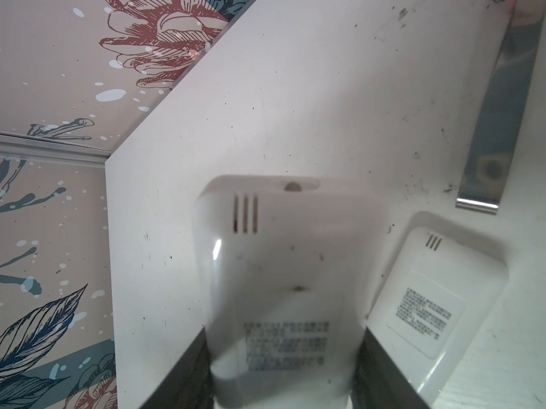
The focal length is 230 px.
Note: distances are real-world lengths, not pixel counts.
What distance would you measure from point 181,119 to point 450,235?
0.38 metres

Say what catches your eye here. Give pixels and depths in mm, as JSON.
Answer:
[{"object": "white remote control", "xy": [285, 269], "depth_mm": 60}, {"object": "metal strip", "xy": [497, 123], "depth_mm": 117}]

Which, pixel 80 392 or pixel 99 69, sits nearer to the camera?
pixel 99 69

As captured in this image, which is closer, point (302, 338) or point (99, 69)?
point (302, 338)

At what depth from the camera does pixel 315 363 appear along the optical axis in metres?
0.07

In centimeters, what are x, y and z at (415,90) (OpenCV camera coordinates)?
(10.2, -7.7, 15.8)

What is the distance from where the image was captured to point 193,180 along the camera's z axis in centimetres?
35.0

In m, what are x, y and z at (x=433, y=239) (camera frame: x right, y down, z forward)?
(0.102, 0.021, 0.142)

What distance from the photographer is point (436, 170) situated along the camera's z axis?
15.0 cm

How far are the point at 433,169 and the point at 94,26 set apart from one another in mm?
447

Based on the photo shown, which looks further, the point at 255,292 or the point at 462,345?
the point at 462,345

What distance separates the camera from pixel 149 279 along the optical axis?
450mm

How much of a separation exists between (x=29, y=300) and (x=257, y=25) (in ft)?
2.33

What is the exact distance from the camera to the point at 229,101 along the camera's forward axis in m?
0.29

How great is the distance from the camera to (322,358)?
0.231 ft

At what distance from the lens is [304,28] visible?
0.22m

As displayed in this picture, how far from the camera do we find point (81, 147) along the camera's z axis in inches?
24.59

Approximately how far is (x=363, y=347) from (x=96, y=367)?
30.78 inches
